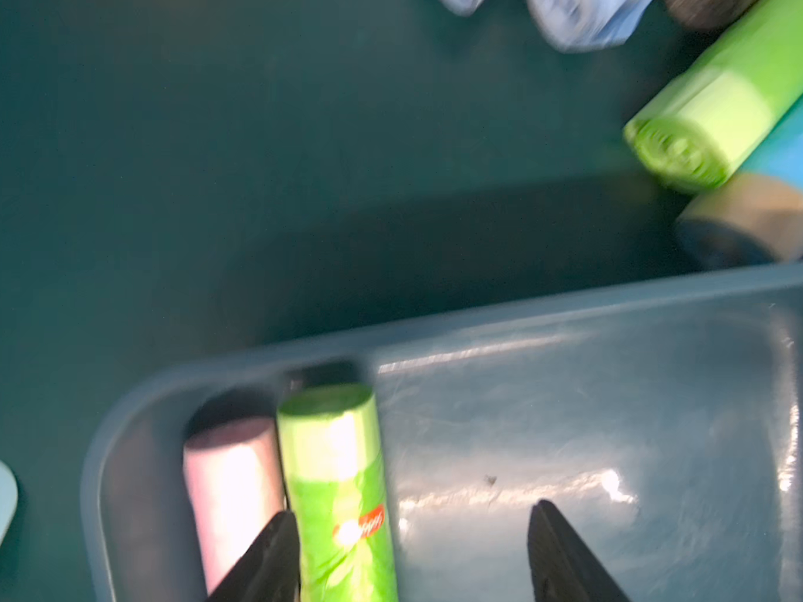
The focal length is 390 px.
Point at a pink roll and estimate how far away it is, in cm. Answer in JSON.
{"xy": [232, 464], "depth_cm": 18.0}
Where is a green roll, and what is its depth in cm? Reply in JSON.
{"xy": [716, 110], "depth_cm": 17.2}
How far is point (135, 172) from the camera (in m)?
0.207
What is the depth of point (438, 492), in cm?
22.0
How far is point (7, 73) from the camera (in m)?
0.202
